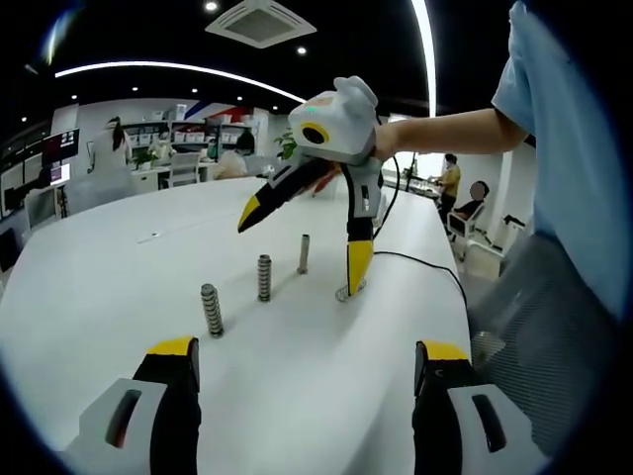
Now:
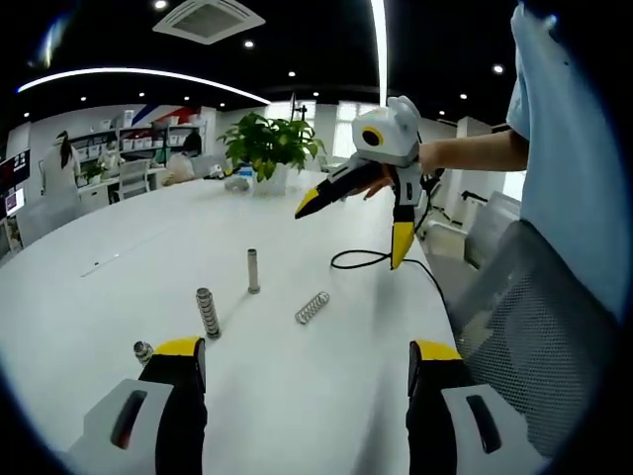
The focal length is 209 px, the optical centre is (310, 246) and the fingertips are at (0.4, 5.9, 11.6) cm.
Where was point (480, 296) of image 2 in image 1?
[497, 302]
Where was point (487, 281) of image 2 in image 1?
[503, 289]
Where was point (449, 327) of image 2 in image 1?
[467, 333]
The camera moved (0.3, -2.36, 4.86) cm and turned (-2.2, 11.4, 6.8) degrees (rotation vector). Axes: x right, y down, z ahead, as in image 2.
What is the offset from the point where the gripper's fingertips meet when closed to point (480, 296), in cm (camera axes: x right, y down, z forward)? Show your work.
Match in image 1: (497, 302)
Lens distortion: too large to triangulate
Depth by eye: about 20.3 cm
Right of the camera: about 22.4 cm
Down from the camera: about 6.6 cm
Offset = (right, down, depth) - fingertips = (22.4, 6.6, 20.3) - (0.4, 5.9, 11.6) = (22.0, 0.7, 8.7) cm
Between the fingers? no
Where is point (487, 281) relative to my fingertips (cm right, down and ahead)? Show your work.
Match in image 1: (503, 289)
Lens distortion: too large to triangulate
Depth by eye: about 20.1 cm
Right of the camera: about 23.4 cm
Down from the camera: about 4.7 cm
Offset = (right, down, depth) - fingertips = (23.4, 4.7, 20.1) - (0.4, 5.9, 11.6) = (23.0, -1.2, 8.5) cm
Between the fingers? no
